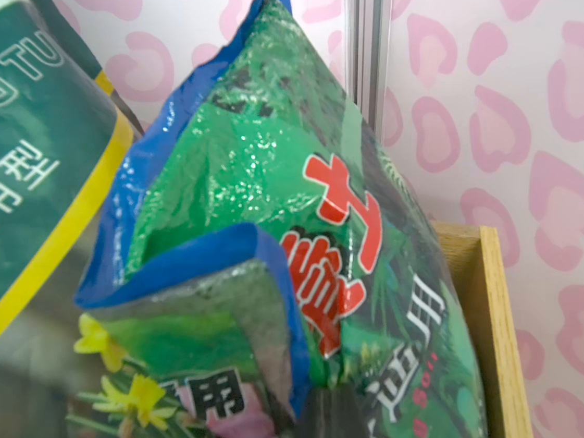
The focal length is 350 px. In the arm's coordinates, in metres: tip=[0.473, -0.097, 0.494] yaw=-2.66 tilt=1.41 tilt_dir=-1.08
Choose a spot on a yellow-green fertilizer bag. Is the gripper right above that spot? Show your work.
Yellow-green fertilizer bag: at (261, 196)
Going straight down, the gripper lands at: (327, 407)
Offset right in the image ~ -0.015 m
Offset up in the image ~ 0.028 m
Image right, in the arm's axes = (cos(yaw), sin(yaw)) = (cos(-2.66), sin(-2.66)) = (-0.886, -0.463)
Image up, in the arm's axes = (-sin(yaw), cos(yaw)) = (0.463, -0.886)
Move = offset right * image right + offset up * image up = -0.015 * (-0.886, -0.463) + 0.028 * (0.463, -0.886) = (0.026, -0.018) m
Goal = tip + move = (0.473, -0.097) + (0.026, -0.018) = (0.499, -0.115) m
Distance to move = sqrt(0.026**2 + (-0.018)**2) = 0.032 m
Lined up (within 0.02 m)? 0.032 >= 0.02, so no
